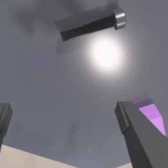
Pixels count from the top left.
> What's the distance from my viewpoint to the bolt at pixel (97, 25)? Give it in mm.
It's 120mm away.
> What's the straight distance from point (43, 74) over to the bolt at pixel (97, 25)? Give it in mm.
Close to 76mm.
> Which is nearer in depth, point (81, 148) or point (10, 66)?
The closer one is point (10, 66).
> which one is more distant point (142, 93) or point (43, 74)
Point (142, 93) sits farther back.
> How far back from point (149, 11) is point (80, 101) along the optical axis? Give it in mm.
Approximately 67mm.
